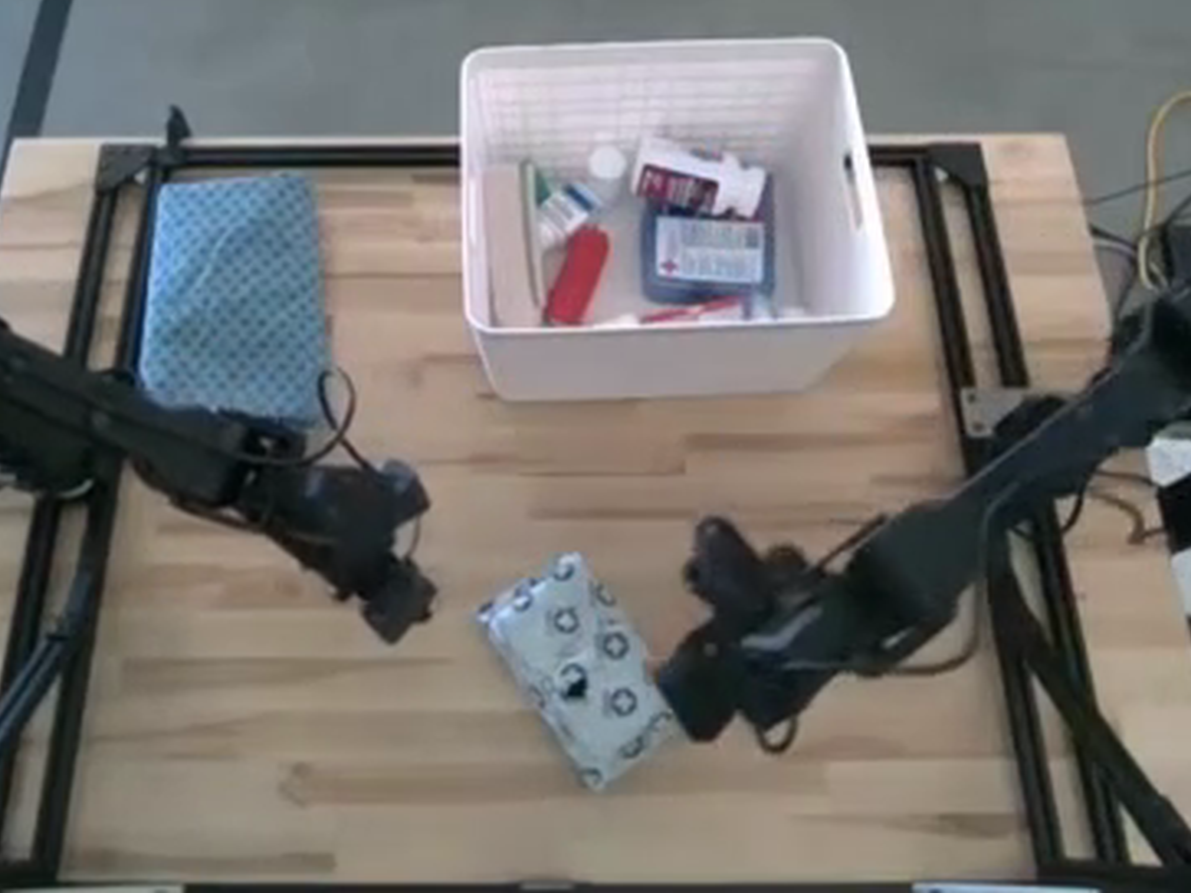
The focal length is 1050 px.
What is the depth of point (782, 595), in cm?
76.8
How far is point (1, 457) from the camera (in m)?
0.89
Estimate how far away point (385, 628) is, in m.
0.78
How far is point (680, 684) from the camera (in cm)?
75.3
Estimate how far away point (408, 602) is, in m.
0.78
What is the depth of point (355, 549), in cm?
82.5
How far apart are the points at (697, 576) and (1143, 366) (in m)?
0.33
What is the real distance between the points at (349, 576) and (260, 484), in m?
0.12
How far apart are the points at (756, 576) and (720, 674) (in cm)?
7.7
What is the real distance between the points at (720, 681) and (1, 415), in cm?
59.8
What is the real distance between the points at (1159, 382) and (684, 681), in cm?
37.1
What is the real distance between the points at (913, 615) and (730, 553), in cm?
16.1
